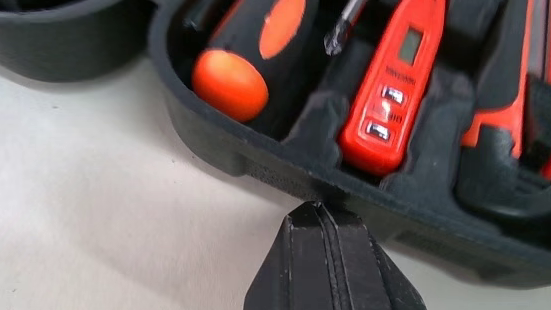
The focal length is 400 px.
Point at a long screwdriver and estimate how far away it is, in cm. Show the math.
Pixel: (251, 53)
Endpoints: (235, 3), (303, 45)
Span in the image = sqrt((303 - 235)^2 + (45 - 3)^2) = 80 px
Real span ≈ 2.2 cm
Distance from the camera = focal length * real span / span in the image = 400 * 2.2 / 80 = 11.0 cm
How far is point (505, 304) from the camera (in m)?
0.115
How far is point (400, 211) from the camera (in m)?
0.088
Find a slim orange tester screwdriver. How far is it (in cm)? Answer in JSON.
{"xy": [376, 134], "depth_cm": 10.2}
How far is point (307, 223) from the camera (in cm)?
8.1
